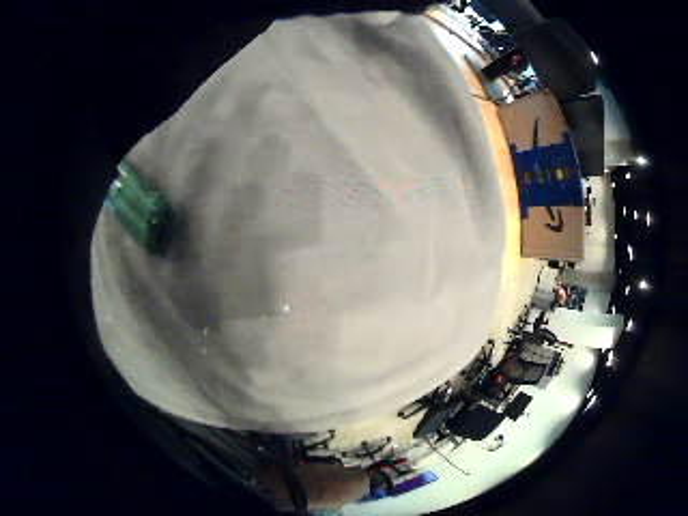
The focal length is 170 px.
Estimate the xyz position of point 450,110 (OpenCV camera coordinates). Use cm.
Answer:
(9.7, -11.7, 11.5)

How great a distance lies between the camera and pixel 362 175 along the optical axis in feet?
0.327

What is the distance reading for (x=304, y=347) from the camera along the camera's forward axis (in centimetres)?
8.7

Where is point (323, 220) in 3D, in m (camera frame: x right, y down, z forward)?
(-0.013, -0.008, 0.093)

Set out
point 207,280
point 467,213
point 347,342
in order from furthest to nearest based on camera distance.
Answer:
point 467,213, point 347,342, point 207,280

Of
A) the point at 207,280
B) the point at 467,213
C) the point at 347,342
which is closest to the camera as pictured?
the point at 207,280

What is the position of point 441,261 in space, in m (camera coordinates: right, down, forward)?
(0.080, 0.022, 0.128)

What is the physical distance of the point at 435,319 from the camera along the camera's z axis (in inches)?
5.01

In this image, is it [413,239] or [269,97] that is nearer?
[269,97]

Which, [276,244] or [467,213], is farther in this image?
[467,213]

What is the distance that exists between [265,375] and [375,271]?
0.324 ft

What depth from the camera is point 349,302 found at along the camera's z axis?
0.330ft

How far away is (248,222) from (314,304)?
2.35 inches

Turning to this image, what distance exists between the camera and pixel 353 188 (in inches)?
3.87

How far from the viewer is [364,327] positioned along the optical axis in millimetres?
104

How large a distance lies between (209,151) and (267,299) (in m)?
0.089

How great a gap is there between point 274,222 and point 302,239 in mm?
18

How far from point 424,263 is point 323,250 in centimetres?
7.9

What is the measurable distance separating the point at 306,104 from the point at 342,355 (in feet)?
0.536

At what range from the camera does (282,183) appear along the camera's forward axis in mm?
84

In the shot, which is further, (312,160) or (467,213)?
(467,213)

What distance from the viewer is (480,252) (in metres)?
0.150

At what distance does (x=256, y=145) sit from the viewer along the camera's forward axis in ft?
0.256
